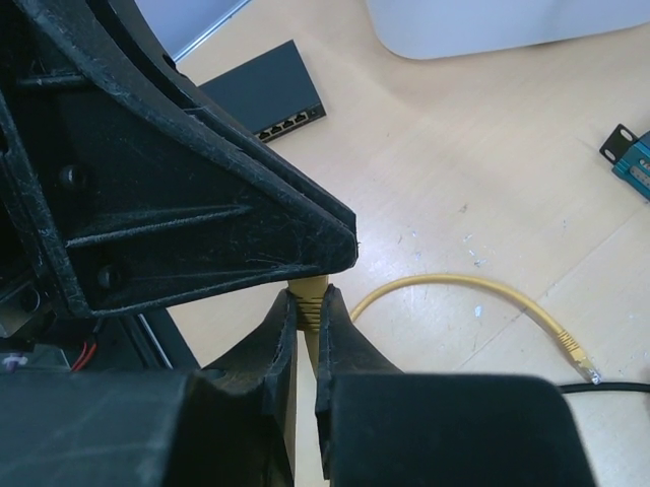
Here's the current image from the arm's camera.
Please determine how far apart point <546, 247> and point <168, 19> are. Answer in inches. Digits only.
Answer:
21.2
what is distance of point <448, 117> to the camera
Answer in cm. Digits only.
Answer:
40.1
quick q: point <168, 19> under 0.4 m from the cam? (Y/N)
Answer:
N
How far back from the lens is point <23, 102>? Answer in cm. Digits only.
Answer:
8.8
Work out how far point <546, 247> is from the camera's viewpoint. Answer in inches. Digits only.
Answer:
13.4
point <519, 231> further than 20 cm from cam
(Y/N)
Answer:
Y
